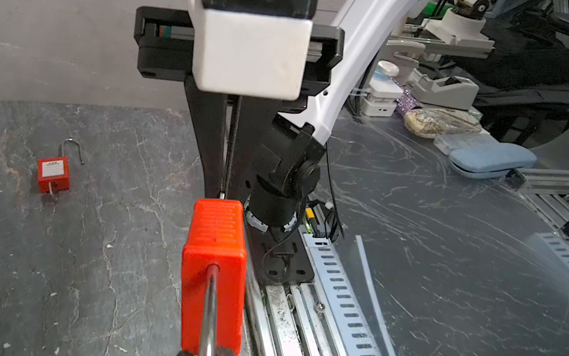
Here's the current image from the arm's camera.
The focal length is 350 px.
The surface at (498,205) sits 671 mm from the camera.
The surface at (219,206) is at a depth of 140 mm.
The picture puts the surface at (101,252) at a depth of 387 mm.
The depth at the surface at (357,67) is 394 mm.
From the viewpoint of this photo, the surface at (566,296) is 553 mm away.
Ranking the surface at (324,256) and the surface at (477,163) by depth, the farther comes out as the surface at (477,163).
